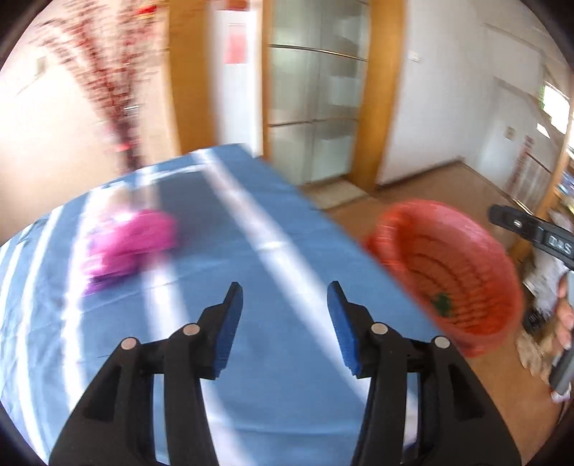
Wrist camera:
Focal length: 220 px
Input: Of the two, the point at (466, 190) and the point at (352, 283), which one is farther back?
Output: The point at (466, 190) is further away.
Input: If I'm looking through this camera, how far away is the blue tablecloth near (287, 394)? A rough figure will do.
Output: Somewhere near 13 centimeters.
Input: depth check: the point at (260, 187) beyond the point at (290, 164)? (Y/N)
Output: N
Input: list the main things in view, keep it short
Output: table with striped cloth, pink item, tub, gripper fingers, branches, doorway
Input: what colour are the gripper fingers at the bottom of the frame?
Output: black
Input: How far does the camera sit from the spot near (133, 244)? A rough figure will do.
Output: Depth: 19 centimeters.
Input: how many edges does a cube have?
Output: 12
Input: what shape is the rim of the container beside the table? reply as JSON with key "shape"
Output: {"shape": "round"}
